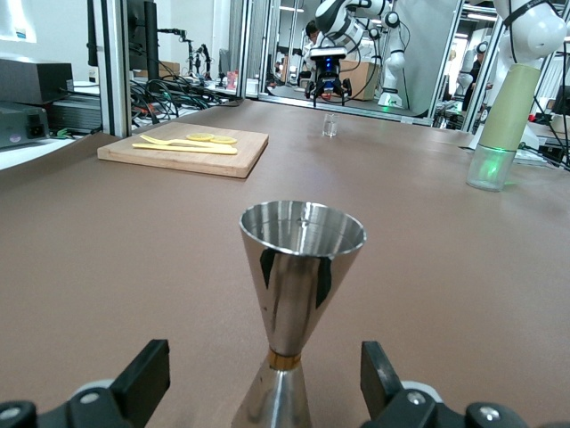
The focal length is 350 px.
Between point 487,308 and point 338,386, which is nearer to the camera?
point 338,386

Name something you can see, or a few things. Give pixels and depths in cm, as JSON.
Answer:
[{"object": "brown table", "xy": [134, 232], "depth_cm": 34.3}, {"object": "jigger", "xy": [299, 294], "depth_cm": 11.9}]

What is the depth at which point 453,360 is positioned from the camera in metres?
0.234

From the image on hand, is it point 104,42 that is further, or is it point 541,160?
point 541,160

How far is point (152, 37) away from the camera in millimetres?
1254

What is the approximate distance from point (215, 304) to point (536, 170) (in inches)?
42.98

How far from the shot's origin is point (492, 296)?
320 millimetres

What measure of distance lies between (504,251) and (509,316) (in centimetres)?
15.8

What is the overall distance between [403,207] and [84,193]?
441 millimetres

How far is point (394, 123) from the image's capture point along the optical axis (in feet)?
5.676

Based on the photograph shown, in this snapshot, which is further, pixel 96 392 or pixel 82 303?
pixel 82 303

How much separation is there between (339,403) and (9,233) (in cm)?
31.8

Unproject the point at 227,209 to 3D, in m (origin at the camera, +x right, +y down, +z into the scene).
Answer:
(-0.075, -0.011, 0.429)

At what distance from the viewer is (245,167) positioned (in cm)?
54.7

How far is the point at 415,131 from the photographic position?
4.985 ft

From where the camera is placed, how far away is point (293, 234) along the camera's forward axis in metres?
0.144

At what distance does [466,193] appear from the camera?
65.6cm

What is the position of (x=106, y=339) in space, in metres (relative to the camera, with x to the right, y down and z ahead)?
(-0.112, 0.075, 0.211)
